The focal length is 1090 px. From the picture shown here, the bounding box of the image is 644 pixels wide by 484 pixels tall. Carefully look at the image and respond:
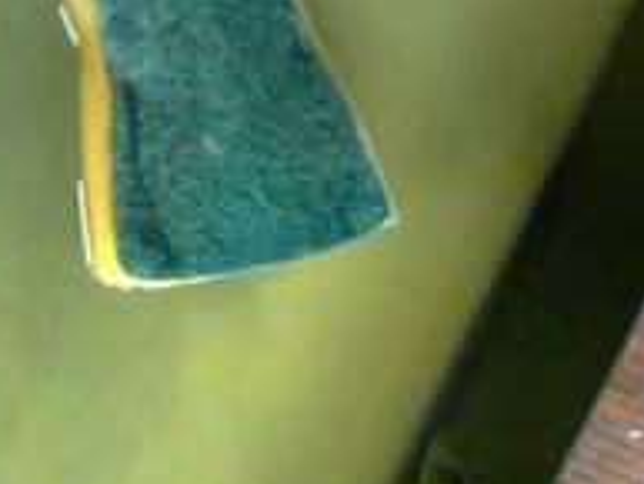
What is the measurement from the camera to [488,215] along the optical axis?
23.1cm

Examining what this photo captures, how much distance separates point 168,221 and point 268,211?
1.7 cm

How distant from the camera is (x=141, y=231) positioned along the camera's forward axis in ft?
0.614

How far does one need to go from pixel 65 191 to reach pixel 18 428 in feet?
0.158

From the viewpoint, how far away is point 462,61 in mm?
225

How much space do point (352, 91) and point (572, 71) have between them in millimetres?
45

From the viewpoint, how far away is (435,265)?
0.755 ft

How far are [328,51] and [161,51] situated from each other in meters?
0.044

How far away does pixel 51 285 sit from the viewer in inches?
8.26

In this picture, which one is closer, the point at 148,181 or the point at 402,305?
the point at 148,181

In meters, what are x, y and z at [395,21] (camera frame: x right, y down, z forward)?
(0.014, -0.044, 0.221)

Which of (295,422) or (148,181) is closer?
(148,181)

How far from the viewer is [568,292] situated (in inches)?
8.56

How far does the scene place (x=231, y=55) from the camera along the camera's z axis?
18.5 cm

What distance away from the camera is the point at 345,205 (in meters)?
0.195

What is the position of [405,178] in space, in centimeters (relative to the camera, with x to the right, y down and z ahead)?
(1.6, -1.3, 22.6)

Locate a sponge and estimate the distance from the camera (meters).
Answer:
(205,15), 0.183 meters
